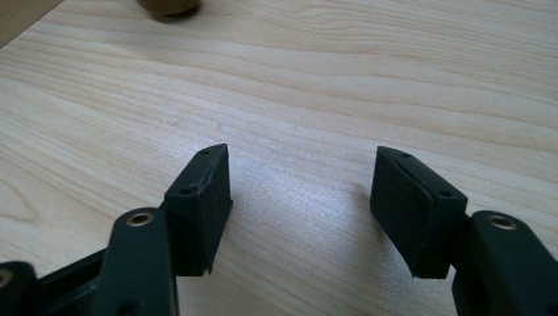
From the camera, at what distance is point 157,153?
118 mm

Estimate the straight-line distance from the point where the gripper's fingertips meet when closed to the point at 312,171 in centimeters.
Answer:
0.5

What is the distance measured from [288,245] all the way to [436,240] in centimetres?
4.8

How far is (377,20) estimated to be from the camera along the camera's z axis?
162mm

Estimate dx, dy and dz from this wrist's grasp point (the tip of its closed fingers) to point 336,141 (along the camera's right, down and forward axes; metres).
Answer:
(0.016, -0.013, 0.010)

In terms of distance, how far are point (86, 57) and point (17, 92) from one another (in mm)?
34

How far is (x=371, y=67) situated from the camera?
0.144 meters

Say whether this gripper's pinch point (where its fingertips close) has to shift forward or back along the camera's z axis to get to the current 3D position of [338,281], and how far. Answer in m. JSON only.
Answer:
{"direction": "back", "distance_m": 0.018}

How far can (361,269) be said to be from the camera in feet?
0.317

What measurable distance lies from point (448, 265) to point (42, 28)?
0.215 meters

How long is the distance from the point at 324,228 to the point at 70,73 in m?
0.142

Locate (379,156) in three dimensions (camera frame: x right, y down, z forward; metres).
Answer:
(0.032, -0.001, 0.090)

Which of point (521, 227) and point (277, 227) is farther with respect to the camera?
point (277, 227)

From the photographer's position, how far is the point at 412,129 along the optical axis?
12.5 centimetres

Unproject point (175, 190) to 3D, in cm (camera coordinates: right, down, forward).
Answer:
(-2.3, 0.7, 6.5)

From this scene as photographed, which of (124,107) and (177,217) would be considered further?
(124,107)

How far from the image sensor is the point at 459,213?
66mm

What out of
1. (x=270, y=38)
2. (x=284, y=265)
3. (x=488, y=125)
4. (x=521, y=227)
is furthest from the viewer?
(x=270, y=38)

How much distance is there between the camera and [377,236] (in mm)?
102

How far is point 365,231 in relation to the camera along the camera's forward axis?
0.103 meters

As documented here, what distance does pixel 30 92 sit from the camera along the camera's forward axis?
0.133 meters

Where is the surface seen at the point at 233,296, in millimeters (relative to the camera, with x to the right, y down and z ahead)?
(-14, 45, 92)

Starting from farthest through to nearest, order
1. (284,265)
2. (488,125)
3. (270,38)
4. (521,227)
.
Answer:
1. (270,38)
2. (488,125)
3. (284,265)
4. (521,227)

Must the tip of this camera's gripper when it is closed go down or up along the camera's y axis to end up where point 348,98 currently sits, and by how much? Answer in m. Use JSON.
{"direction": "up", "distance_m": 0.034}

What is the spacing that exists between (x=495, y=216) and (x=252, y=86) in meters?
0.106

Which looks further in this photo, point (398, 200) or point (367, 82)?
point (367, 82)

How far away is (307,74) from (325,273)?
92 mm
